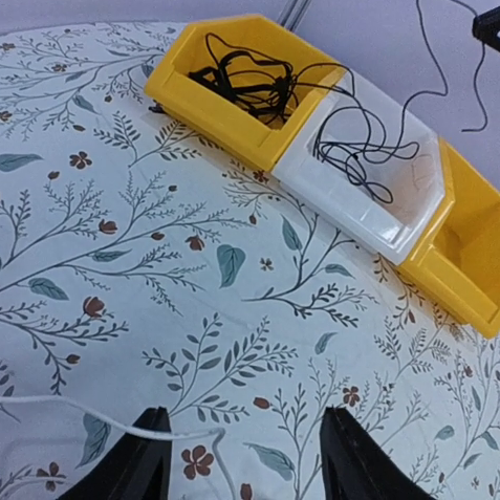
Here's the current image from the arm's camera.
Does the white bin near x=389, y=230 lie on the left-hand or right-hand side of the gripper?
right
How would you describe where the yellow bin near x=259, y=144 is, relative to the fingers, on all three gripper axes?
right: 9 mm / up: 44 mm / forward: 195 mm
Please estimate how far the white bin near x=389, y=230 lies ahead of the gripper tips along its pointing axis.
170 mm
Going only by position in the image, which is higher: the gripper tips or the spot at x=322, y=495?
the gripper tips
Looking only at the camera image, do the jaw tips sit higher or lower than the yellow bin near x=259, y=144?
lower
